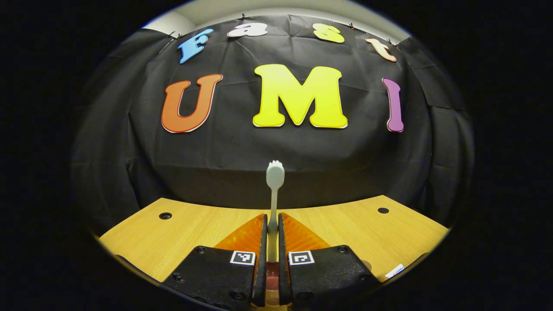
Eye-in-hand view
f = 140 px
Is the distance from the camera to the white toothbrush at x=275, y=173 greater than the distance to pixel x=306, y=222?
Options: Yes | No
No
camera-to-pixel x=266, y=72 minus camera-to-pixel x=250, y=263?
Options: 173 mm | 1640 mm | 365 mm | 774 mm
365 mm
Which sits closer to the camera, pixel x=269, y=179 or pixel x=277, y=73, in this frame?
Options: pixel x=269, y=179 | pixel x=277, y=73
pixel x=269, y=179
Next, the distance between the white toothbrush at x=275, y=173 and pixel x=331, y=223.
Options: 1719 mm | 3688 mm | 374 mm | 801 mm
374 mm
In the actual world, pixel x=277, y=73 is how far from pixel x=266, y=72?
Options: 42 mm | 65 mm | 99 mm | 152 mm
42 mm
From this vantage point, how far off is pixel x=236, y=79?
Options: 196 mm | 289 mm | 630 mm | 427 mm
427 mm
camera to pixel x=331, y=223 distance pls
Options: 671 mm | 209 mm | 117 mm | 375 mm
375 mm
Judging from the image, how far is pixel x=250, y=263 from pixel x=306, y=222?
Options: 395 mm | 844 mm
395 mm
